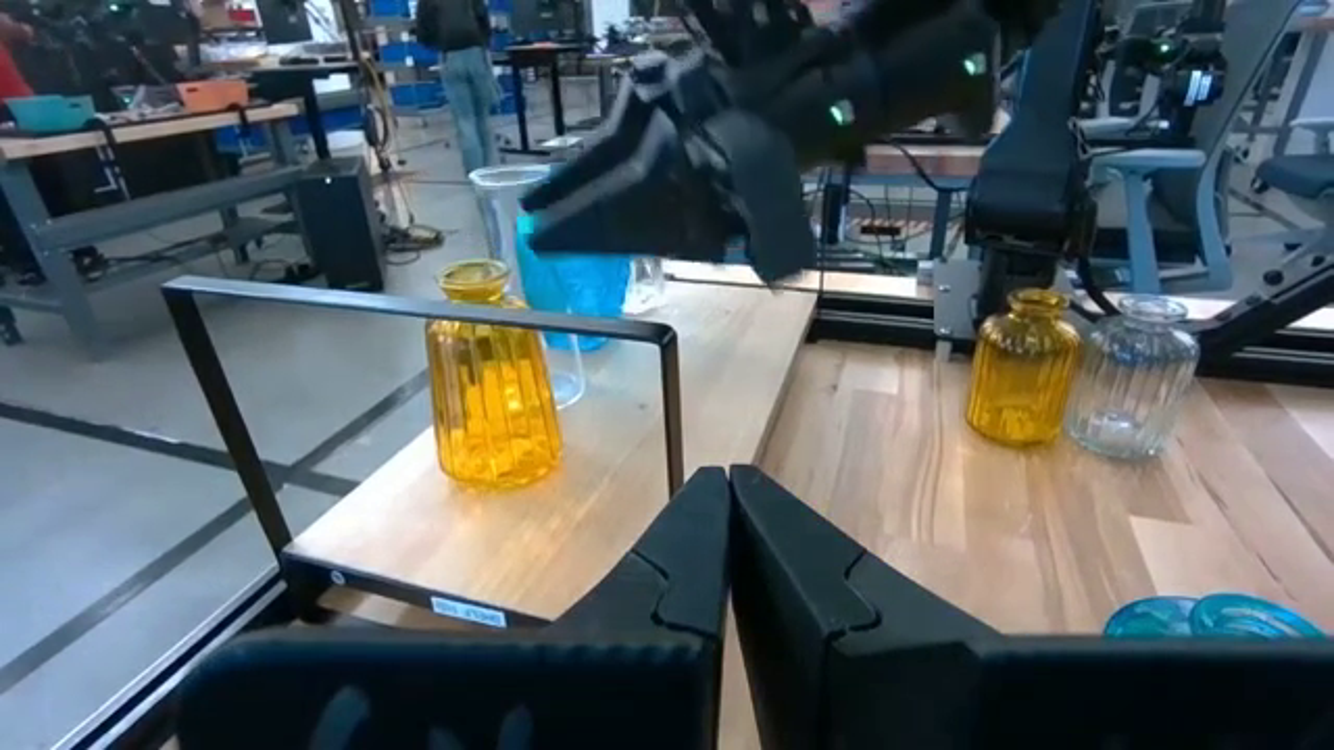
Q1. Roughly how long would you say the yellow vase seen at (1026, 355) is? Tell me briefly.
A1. I make the yellow vase seen at (1026, 355) about 10.2 centimetres.

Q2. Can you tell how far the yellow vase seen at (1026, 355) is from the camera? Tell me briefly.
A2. 43.0 centimetres, roughly.

